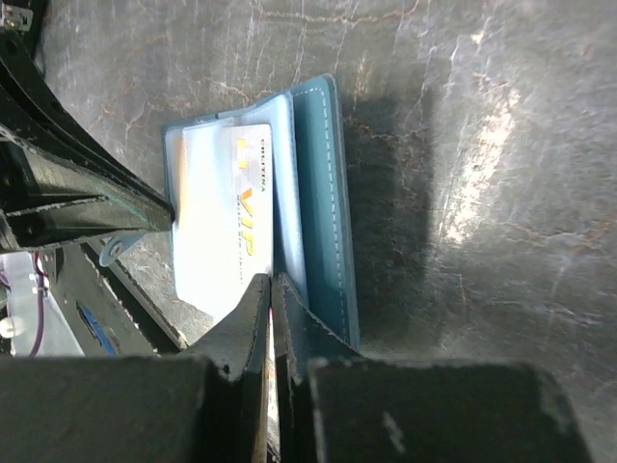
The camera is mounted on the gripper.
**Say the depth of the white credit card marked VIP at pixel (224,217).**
Approx. 17.3 centimetres.

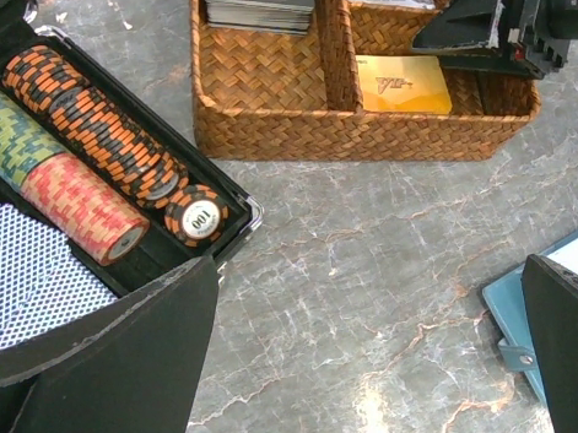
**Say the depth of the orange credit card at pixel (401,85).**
Approx. 44.0 centimetres.

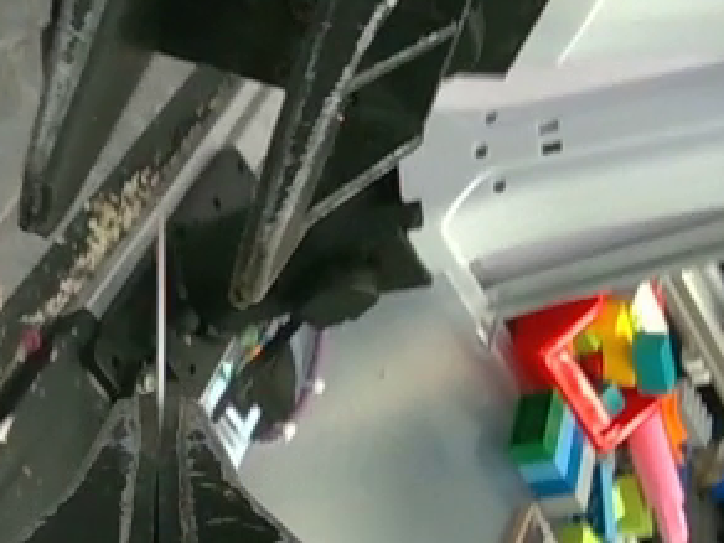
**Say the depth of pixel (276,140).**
Approx. 16.2 centimetres.

